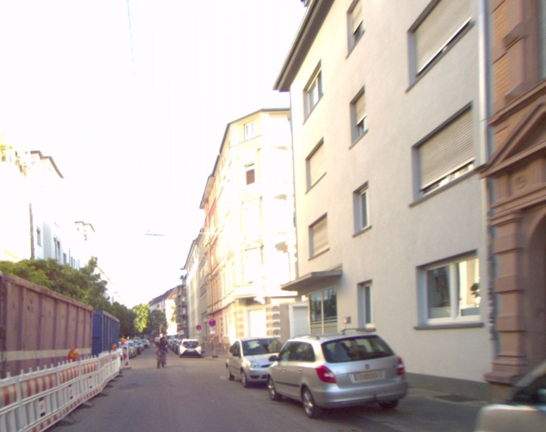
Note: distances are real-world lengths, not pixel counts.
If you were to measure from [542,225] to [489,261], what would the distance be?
1322mm

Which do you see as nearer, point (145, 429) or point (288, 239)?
point (145, 429)

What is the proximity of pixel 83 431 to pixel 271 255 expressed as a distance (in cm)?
2649

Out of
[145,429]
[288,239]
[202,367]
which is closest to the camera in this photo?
[145,429]

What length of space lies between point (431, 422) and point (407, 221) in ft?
18.4

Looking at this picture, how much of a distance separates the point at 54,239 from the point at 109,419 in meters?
38.2

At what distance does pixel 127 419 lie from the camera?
8.51m

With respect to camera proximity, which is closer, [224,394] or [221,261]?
[224,394]

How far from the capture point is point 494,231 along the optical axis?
9.55 metres

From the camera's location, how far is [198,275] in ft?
234

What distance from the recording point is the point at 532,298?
8503 mm

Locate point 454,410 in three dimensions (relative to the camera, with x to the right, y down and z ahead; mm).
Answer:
(3375, 3681, 9202)

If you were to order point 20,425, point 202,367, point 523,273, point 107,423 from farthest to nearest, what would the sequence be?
point 202,367 > point 523,273 > point 107,423 > point 20,425

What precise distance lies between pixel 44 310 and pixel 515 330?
8206 millimetres

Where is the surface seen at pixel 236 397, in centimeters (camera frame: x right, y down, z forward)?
(-93, 476, 1195)

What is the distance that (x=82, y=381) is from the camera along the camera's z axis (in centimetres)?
981

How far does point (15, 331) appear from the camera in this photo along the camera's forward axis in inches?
263

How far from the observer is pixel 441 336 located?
35.7 ft

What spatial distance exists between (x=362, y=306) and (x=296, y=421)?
6715mm

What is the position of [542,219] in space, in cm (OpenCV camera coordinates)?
(398, 21, 858)

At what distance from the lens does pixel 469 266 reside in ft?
34.6

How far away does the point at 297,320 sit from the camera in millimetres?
33175

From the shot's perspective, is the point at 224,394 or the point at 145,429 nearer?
the point at 145,429
